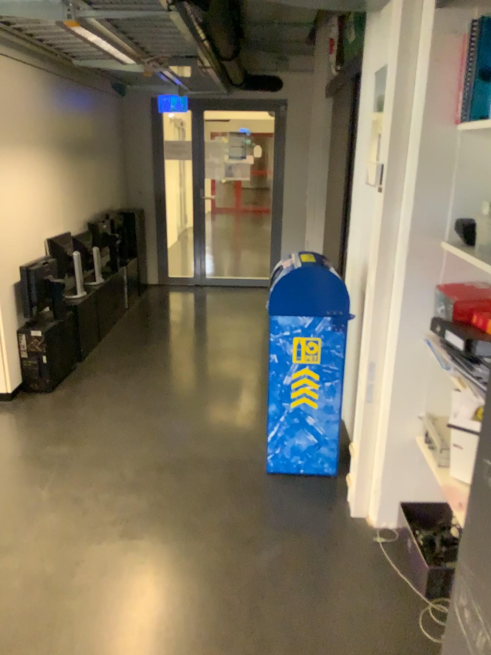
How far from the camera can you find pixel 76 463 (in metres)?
2.78

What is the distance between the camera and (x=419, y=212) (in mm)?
1938

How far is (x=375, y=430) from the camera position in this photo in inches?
88.7

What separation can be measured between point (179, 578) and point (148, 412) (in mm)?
1400

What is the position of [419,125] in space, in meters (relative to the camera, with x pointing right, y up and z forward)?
(0.60, 0.67, 1.84)

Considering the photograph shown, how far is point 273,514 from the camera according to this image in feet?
7.93

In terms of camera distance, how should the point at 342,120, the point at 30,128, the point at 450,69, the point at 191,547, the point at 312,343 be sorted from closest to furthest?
the point at 450,69 → the point at 191,547 → the point at 312,343 → the point at 30,128 → the point at 342,120

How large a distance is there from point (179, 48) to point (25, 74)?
1092 mm

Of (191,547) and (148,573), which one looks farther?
(191,547)

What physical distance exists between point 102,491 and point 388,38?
2.44 meters

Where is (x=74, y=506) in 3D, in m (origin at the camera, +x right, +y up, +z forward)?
(-0.78, -0.85, 2.44)

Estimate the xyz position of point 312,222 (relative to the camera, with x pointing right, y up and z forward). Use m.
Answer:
(0.63, 0.91, 4.98)

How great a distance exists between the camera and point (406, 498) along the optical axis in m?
2.28

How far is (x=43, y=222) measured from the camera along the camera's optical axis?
380 cm

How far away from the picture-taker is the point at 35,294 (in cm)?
358

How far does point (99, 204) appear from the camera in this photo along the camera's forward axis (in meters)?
4.99

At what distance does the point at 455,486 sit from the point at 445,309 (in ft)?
2.00

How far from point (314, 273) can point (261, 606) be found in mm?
1357

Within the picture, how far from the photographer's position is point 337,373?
2539 mm

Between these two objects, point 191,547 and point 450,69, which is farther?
point 191,547

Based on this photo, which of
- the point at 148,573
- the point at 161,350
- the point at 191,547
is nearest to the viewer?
the point at 148,573

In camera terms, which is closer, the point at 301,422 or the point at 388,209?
the point at 388,209

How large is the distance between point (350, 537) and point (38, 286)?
2533 millimetres
